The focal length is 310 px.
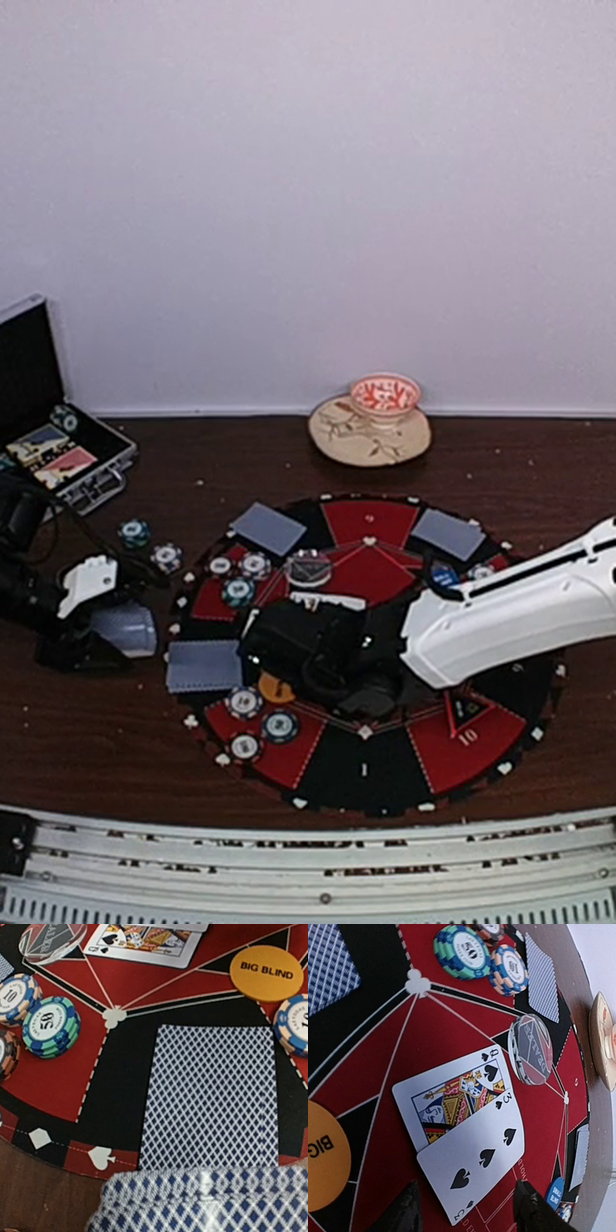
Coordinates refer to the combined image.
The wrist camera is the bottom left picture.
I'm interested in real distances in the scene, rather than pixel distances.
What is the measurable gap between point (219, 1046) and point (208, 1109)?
1.51 inches

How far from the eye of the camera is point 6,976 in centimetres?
23.7

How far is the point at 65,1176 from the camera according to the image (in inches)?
6.71

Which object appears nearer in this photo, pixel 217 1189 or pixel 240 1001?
pixel 217 1189

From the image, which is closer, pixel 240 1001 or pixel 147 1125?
pixel 147 1125

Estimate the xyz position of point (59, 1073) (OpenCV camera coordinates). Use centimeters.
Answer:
(-6.0, -0.3, 19.3)

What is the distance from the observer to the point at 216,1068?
16.9 centimetres

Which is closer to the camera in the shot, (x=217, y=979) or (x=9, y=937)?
(x=217, y=979)

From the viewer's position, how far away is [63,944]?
22.9 cm

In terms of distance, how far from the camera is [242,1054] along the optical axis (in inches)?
6.63

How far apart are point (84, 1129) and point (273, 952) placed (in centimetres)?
16.6

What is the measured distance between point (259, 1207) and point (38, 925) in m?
0.28

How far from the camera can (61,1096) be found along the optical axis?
187 mm

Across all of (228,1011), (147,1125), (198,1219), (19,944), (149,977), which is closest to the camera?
(198,1219)

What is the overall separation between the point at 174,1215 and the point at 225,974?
0.553 ft

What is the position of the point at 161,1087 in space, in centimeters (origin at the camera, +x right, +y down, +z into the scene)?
(0.4, 0.5, 17.0)

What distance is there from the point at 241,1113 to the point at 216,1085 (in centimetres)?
2.0

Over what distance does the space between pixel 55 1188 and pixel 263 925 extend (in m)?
0.23

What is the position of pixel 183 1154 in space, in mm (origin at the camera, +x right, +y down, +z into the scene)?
(14, 39, 156)

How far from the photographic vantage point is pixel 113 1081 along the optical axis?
0.18 meters

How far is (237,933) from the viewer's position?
0.21m

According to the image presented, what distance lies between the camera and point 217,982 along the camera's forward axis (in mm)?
194

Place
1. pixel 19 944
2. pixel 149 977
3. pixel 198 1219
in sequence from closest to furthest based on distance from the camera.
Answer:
pixel 198 1219 < pixel 149 977 < pixel 19 944
